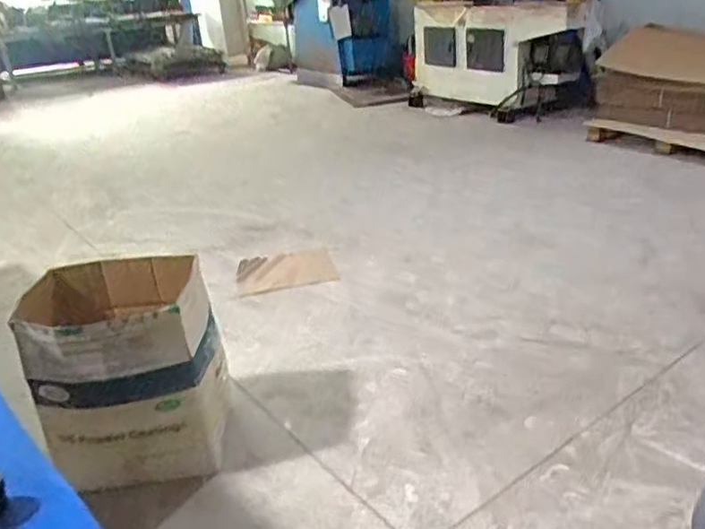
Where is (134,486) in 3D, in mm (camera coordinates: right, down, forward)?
(-498, 510, 1492)

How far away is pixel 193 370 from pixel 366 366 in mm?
577

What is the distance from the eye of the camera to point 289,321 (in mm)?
2032

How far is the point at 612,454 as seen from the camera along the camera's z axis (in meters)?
1.44

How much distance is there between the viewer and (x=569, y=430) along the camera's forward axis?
4.975 feet

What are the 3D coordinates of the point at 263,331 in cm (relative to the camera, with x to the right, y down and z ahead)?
(-27.9, 21.2, 202.6)

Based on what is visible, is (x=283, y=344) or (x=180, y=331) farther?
(x=283, y=344)

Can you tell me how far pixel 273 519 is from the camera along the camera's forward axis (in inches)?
54.96

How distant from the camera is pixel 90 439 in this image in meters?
1.43

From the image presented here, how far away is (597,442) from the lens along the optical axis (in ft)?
4.84

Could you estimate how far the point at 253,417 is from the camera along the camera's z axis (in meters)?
1.64

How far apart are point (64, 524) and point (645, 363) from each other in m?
1.53

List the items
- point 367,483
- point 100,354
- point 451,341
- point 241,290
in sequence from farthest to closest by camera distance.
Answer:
point 241,290, point 451,341, point 367,483, point 100,354

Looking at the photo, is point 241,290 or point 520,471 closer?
point 520,471

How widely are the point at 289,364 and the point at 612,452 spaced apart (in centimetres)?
91.1

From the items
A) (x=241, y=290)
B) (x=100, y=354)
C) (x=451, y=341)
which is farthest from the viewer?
(x=241, y=290)

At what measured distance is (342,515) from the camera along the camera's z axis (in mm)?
1379

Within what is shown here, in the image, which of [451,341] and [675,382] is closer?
[675,382]

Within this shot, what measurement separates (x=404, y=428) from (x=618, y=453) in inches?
20.28

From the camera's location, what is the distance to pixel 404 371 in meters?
1.75

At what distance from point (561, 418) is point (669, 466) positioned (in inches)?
10.46

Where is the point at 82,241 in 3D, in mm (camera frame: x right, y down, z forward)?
(-1123, -95, 2732)

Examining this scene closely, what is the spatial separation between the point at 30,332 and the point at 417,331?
3.374ft
